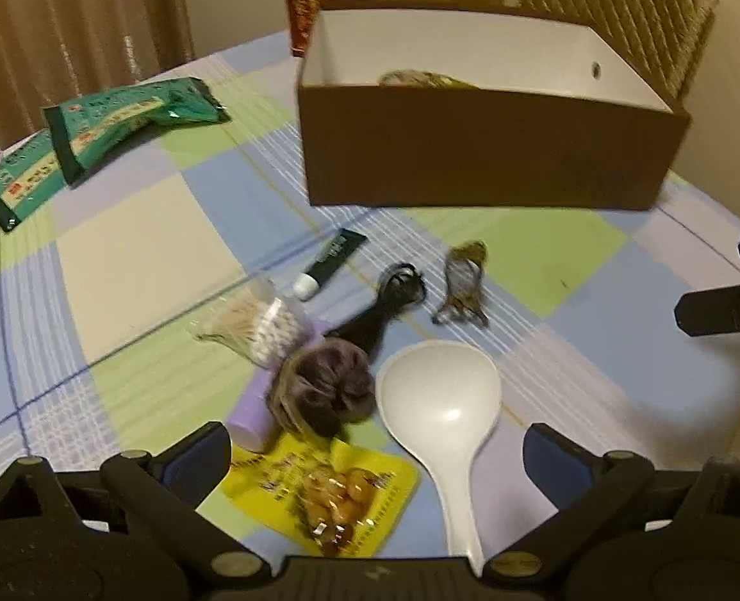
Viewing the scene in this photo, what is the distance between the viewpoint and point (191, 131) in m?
0.489

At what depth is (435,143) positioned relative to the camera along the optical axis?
1.145ft

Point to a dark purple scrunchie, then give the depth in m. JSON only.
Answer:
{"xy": [321, 387], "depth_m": 0.246}

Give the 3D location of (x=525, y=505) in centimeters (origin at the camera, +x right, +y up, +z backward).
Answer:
(8.8, -11.6, -24.3)

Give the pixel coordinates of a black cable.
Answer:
(392, 298)

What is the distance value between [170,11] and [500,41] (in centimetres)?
115.4

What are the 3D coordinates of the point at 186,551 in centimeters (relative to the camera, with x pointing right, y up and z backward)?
(-2.8, -3.8, -6.1)

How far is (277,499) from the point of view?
0.233m

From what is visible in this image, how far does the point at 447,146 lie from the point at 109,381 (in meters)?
0.303

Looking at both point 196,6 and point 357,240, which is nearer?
point 357,240

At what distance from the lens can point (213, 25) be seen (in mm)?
1060

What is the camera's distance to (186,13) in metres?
1.149

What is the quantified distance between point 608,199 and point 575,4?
2.136 feet

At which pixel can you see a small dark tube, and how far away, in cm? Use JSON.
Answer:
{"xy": [328, 263], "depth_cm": 36.0}

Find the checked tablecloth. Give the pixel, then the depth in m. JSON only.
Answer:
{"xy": [129, 238], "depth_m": 0.382}

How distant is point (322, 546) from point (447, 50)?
517mm

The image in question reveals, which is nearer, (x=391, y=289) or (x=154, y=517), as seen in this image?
(x=154, y=517)

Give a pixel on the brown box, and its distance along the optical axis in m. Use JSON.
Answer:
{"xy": [483, 159], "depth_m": 0.361}

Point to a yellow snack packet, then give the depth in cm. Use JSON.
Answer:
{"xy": [321, 491], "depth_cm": 23.4}

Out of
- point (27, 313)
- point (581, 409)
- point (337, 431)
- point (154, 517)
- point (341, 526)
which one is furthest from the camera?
point (27, 313)

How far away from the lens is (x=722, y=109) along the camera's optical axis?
68.1cm

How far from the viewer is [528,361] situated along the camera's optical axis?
0.308 metres

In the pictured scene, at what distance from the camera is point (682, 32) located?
0.617 metres
